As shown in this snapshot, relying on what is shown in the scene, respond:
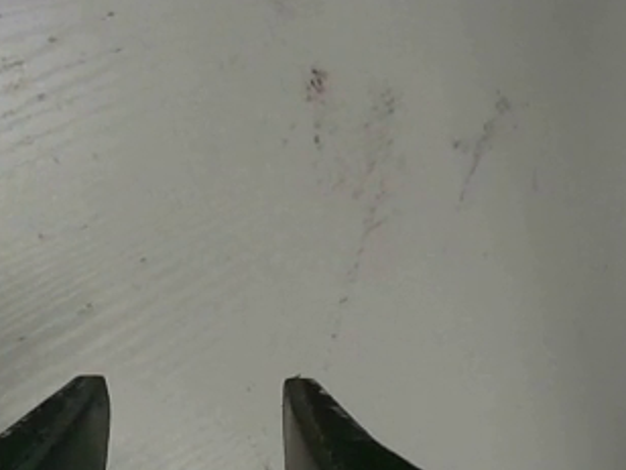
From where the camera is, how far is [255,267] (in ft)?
0.732

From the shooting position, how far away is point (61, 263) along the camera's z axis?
0.182 metres

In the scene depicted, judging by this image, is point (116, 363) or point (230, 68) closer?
point (116, 363)

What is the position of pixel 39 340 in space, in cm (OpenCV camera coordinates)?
(-6.3, 2.4, 17.6)

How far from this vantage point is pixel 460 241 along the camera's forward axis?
0.953 feet

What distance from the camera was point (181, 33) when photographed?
0.711ft

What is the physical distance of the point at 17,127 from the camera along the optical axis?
0.589 ft

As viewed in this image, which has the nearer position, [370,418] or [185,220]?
[185,220]

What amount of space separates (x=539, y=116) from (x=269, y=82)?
0.145 meters

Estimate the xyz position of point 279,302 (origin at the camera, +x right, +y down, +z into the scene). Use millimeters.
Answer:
(-10, 19, 228)

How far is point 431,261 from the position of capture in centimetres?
27.8

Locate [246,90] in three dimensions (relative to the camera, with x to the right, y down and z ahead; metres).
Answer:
(-0.019, -0.041, 0.230)

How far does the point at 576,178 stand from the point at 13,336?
0.843 feet

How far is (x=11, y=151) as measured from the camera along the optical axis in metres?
0.178

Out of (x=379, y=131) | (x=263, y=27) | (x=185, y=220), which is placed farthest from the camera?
(x=379, y=131)

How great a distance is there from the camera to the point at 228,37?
0.228 m

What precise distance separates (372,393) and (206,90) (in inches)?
4.17

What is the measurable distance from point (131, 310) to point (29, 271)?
28 mm

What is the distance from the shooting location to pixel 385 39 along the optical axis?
0.906 ft

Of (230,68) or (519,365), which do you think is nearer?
(230,68)

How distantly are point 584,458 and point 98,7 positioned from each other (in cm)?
25.8

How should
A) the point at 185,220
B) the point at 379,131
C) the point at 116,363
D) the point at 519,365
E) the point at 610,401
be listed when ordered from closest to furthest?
the point at 116,363 → the point at 185,220 → the point at 379,131 → the point at 519,365 → the point at 610,401
